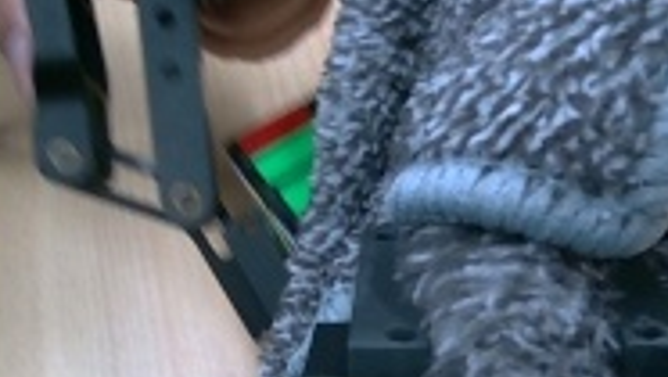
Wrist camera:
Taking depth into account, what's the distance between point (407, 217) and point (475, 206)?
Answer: 0.009 m
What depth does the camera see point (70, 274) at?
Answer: 0.256 m
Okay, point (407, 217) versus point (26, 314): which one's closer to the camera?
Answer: point (407, 217)
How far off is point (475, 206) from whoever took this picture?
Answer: 0.080 m
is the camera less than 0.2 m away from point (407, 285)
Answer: yes
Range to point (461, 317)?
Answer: 0.076 m
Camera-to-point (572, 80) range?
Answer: 0.076 m
